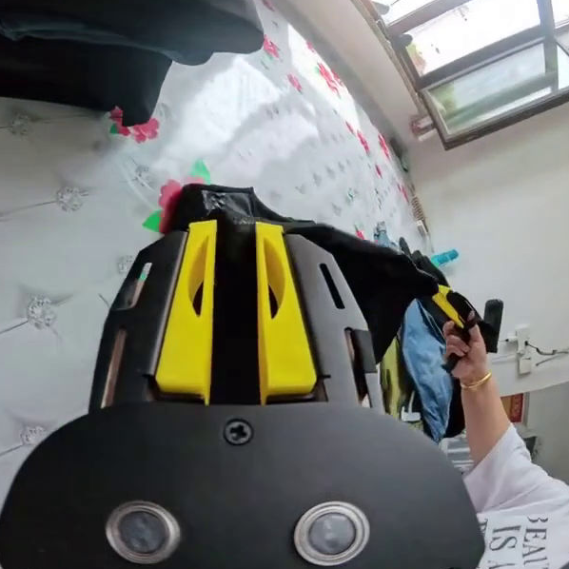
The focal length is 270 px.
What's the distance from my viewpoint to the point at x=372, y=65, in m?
roughly 1.324 metres
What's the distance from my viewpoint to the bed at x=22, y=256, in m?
roughly 0.197 metres
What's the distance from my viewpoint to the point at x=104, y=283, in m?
roughly 0.274 metres
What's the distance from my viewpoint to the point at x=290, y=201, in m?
roughly 0.606 metres
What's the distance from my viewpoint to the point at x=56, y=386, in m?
roughly 0.215 metres
